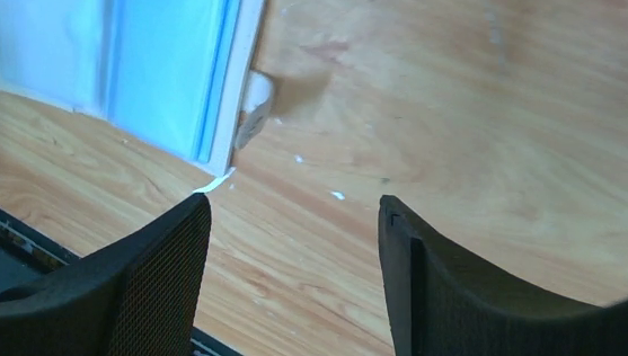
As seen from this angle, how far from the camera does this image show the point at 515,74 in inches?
7.46

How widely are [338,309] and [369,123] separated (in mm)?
109

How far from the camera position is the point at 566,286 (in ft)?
0.710

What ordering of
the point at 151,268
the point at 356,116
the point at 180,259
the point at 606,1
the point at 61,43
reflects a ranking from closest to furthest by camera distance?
the point at 151,268 < the point at 180,259 < the point at 606,1 < the point at 356,116 < the point at 61,43

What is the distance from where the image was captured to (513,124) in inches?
7.76

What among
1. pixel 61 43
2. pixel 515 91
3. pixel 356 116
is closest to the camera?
pixel 515 91

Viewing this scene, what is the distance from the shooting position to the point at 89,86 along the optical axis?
0.865ft

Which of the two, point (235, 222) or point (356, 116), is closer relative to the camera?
point (356, 116)

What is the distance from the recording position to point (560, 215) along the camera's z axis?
0.672 ft

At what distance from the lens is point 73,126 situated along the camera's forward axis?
29.3 centimetres

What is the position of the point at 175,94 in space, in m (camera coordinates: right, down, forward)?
(-0.071, -0.043, 0.245)

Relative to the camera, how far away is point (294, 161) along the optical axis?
0.244 metres

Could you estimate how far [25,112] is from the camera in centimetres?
30.4

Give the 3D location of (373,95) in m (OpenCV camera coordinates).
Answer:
(0.027, -0.037, 0.215)

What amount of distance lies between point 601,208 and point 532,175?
0.029 metres

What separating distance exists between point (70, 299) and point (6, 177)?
0.323m

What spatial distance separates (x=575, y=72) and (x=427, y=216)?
88mm

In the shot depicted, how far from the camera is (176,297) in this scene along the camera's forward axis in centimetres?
11.2

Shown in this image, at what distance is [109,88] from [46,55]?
39 mm

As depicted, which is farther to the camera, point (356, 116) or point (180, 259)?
point (356, 116)

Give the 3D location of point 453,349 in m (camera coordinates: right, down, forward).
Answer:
(0.020, 0.025, 0.071)

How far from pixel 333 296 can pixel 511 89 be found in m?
0.143

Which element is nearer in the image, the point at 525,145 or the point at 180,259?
the point at 180,259
